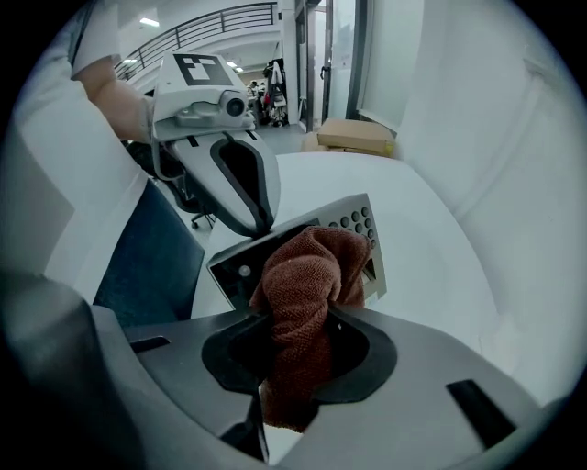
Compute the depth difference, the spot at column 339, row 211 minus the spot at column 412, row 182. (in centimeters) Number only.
-22.9

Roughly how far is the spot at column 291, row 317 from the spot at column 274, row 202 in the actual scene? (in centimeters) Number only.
8.5

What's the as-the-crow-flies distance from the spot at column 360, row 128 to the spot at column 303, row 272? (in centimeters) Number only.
61.6

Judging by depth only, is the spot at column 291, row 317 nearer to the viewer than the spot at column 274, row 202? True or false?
True.

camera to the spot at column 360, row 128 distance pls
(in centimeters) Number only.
44.9

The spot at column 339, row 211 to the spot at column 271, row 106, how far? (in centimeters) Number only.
417.9

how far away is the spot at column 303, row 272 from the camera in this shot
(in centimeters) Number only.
8.8

